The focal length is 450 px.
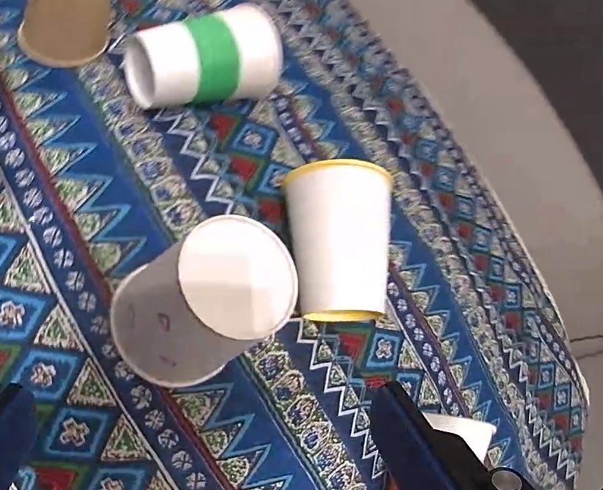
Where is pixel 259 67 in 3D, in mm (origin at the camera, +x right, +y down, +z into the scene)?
(-25, -122, 291)

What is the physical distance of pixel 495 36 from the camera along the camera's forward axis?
0.838m

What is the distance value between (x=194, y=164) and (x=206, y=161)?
0.036 feet

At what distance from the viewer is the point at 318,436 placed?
272mm

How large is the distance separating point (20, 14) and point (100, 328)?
0.833 ft

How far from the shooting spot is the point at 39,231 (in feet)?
0.729

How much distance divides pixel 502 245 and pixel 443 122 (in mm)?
155

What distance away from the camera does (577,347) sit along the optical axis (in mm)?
996

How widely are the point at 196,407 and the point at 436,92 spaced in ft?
3.171

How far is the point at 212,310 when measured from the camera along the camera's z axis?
0.167m

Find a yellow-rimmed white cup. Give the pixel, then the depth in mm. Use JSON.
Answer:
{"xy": [338, 241], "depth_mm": 269}

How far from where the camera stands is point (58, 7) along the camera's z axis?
0.228 metres

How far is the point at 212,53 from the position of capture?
0.269 meters

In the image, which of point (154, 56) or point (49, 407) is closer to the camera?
point (49, 407)

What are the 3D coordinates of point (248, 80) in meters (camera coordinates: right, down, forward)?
(-0.033, -0.113, 0.295)

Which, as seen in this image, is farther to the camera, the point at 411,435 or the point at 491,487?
the point at 411,435

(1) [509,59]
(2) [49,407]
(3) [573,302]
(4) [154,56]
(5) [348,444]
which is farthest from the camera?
(3) [573,302]

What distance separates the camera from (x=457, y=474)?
0.263 ft

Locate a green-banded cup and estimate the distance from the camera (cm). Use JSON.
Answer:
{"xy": [203, 54], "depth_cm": 26.6}
